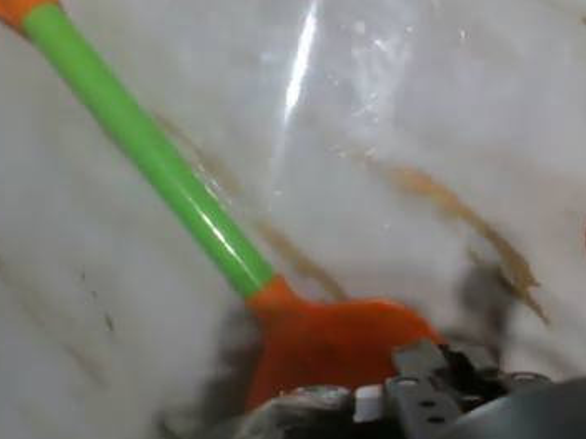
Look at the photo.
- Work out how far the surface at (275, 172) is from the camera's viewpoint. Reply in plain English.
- Depth: 36 centimetres.
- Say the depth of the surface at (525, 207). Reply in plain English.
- That's 36 centimetres.
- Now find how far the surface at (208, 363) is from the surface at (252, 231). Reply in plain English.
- My estimate is 7 centimetres.
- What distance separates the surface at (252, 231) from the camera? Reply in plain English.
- Roughly 36 centimetres from the viewpoint.
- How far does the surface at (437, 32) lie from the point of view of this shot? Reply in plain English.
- Maybe 36 centimetres.
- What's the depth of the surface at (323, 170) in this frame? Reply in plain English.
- The camera is 36 centimetres from the surface at (323, 170).
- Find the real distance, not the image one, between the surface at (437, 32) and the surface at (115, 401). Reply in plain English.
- Straight line: 23 centimetres.
